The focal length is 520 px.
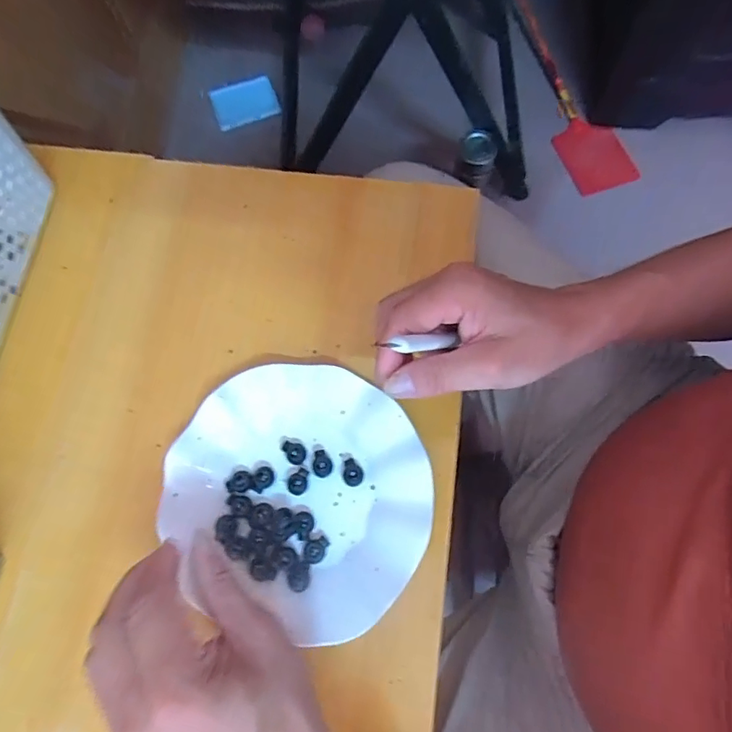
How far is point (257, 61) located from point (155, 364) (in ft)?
3.264

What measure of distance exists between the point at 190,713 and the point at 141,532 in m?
0.190

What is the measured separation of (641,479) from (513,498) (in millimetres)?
166

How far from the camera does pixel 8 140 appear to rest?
39.2 cm

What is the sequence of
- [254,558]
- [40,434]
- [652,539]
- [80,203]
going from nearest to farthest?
[652,539] → [254,558] → [40,434] → [80,203]

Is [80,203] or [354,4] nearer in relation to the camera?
[80,203]

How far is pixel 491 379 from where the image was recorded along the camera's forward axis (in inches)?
11.77

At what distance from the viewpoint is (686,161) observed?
1.085 m

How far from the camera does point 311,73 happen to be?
47.05 inches

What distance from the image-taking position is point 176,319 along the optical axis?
1.404 feet

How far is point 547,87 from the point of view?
111.7 cm

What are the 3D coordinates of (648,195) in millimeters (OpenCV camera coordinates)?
(611, -369, 1134)

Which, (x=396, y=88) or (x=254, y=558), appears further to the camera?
(x=396, y=88)

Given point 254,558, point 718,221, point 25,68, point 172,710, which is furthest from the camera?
point 718,221

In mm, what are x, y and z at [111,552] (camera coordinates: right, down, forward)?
(-182, 133, 374)

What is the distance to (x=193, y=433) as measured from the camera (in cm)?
37.8

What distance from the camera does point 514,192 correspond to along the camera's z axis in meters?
1.015

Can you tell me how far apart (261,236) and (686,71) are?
37.25 inches

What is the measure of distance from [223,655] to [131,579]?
6.2 centimetres

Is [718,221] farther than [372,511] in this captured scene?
Yes

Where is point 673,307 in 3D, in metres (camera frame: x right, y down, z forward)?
(0.194, -0.037, 0.331)

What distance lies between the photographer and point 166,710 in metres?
0.211

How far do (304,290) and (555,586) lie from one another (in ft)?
0.982
